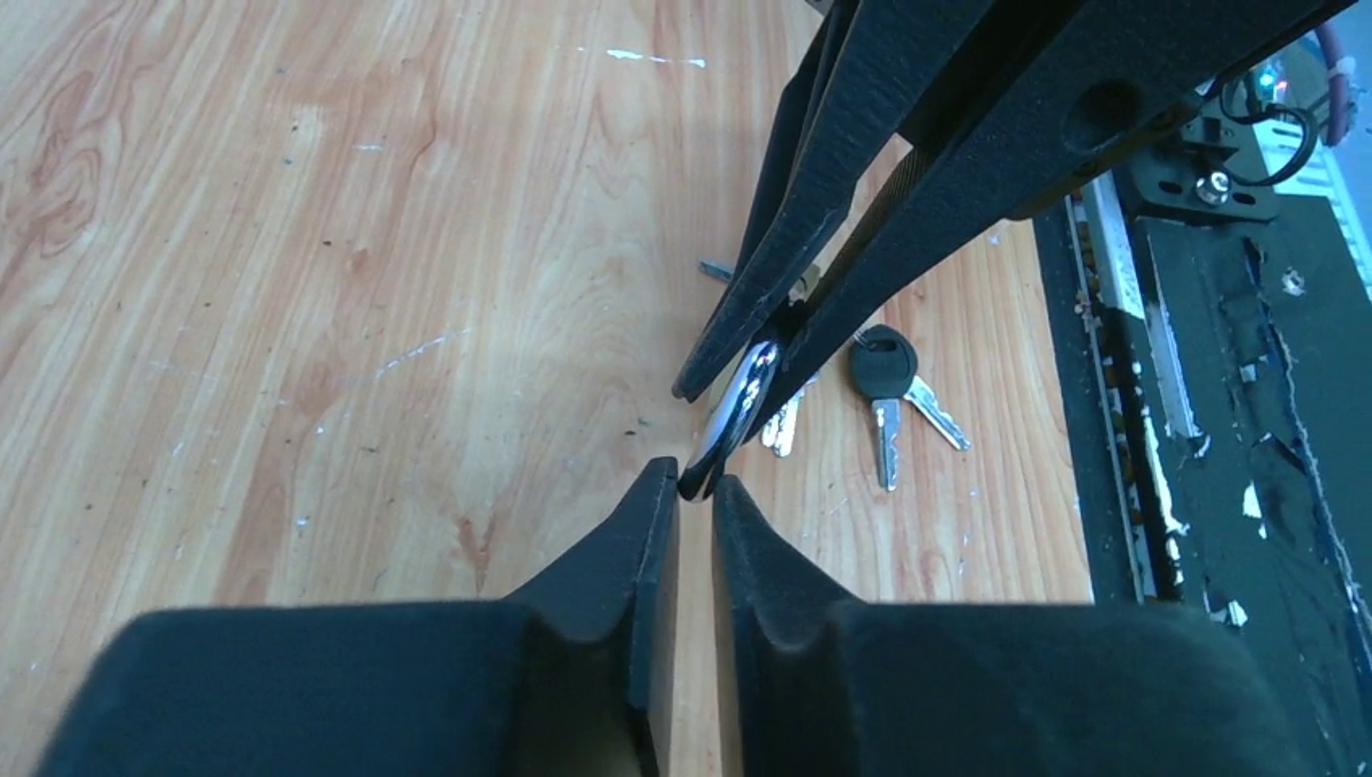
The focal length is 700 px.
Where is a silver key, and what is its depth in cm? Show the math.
Pixel: (921, 397)
Endpoints: (911, 385), (969, 446)
Apparent size = √((969 - 911)² + (446 - 385)²) = 84 px
Physical size ≈ 3.0 cm
Depth = focal length × physical size / apparent size = 700 × 3.0 / 84 = 25.0 cm
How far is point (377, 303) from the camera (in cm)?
24.0
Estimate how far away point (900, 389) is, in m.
0.242
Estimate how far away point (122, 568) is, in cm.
19.7
